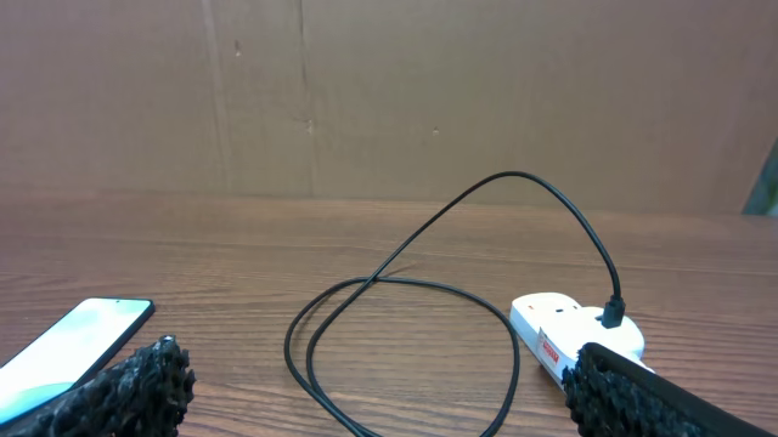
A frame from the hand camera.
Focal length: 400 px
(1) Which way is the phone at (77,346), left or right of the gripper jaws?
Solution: left
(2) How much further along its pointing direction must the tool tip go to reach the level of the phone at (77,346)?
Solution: 18.6 centimeters
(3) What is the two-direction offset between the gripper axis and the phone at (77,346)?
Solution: left: 26.7 centimeters and down: 17.0 centimeters
